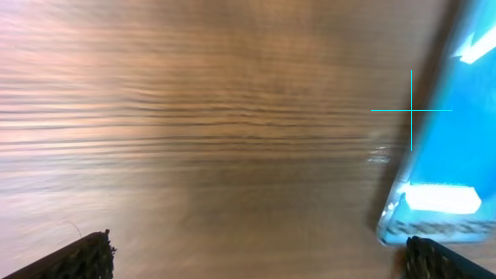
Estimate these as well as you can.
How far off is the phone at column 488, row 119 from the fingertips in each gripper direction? right: 3.7 inches, up: 0.9 inches, forward: 2.1 inches
